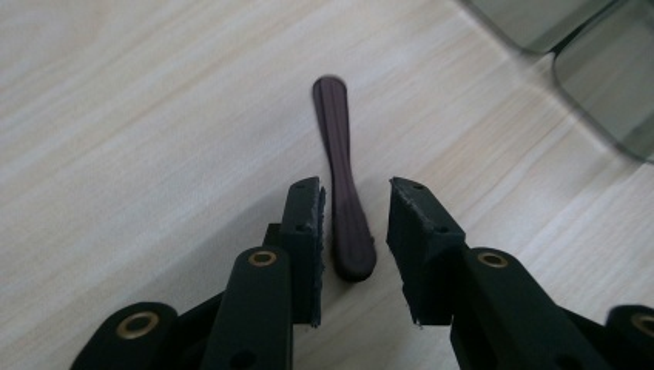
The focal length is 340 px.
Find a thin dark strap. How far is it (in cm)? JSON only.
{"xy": [355, 256], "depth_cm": 11.9}
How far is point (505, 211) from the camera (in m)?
0.127
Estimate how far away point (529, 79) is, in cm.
14.3
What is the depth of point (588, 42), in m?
0.149
